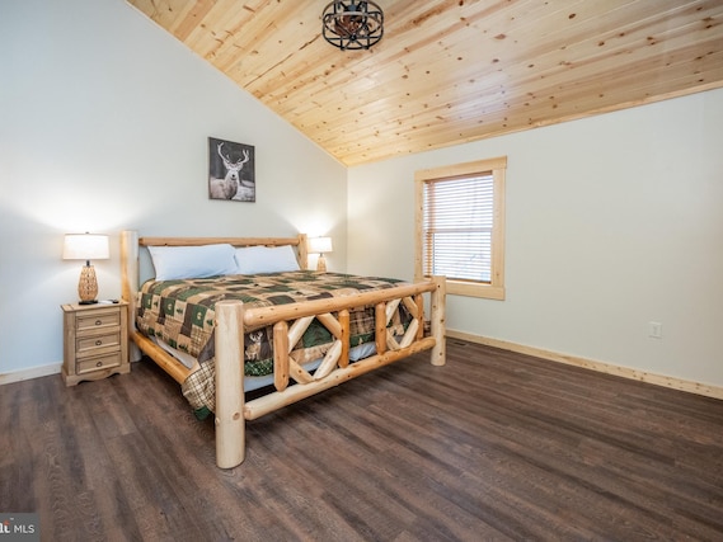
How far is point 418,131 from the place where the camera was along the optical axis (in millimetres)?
3904

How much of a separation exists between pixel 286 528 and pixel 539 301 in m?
2.88

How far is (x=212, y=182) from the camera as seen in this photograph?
379cm

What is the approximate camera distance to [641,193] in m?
2.83

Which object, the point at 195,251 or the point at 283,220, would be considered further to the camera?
the point at 283,220

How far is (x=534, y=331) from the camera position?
3.46 m

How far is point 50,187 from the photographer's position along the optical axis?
2.88 m

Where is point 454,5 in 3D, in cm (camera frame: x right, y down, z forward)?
(60, -173, 242)

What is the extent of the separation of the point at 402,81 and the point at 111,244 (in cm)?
290

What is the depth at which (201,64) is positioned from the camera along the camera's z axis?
3685 millimetres

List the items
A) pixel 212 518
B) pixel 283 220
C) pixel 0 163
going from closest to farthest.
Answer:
1. pixel 212 518
2. pixel 0 163
3. pixel 283 220

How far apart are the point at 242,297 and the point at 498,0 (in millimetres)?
2421

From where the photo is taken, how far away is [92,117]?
3054 millimetres

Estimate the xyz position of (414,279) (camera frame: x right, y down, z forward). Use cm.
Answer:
(64, 11, 446)

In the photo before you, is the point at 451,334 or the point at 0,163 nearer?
the point at 0,163

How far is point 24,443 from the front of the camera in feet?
6.27

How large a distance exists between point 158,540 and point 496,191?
3.57 meters

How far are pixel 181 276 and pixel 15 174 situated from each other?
1.35 metres

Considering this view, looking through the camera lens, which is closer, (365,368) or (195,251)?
(365,368)

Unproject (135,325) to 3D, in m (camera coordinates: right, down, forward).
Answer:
(-1.96, 0.47, 3.19)

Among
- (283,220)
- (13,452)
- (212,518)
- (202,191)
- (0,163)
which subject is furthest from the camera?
(283,220)

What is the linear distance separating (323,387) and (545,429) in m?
1.29

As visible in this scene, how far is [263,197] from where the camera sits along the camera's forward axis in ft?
14.0
